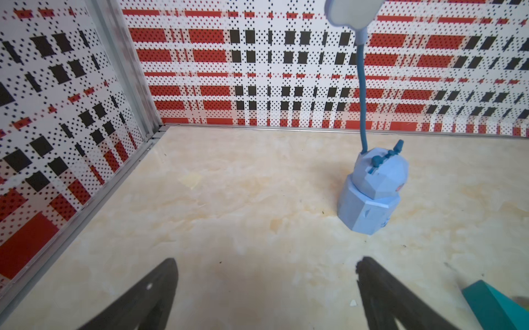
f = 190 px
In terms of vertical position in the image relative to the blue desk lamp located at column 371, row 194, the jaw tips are further down.
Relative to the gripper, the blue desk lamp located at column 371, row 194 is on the right.
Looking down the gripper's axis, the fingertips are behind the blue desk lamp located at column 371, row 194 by 106 millimetres.
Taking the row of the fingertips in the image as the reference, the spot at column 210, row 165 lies above it.
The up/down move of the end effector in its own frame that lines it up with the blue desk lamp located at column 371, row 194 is 33 millimetres down.
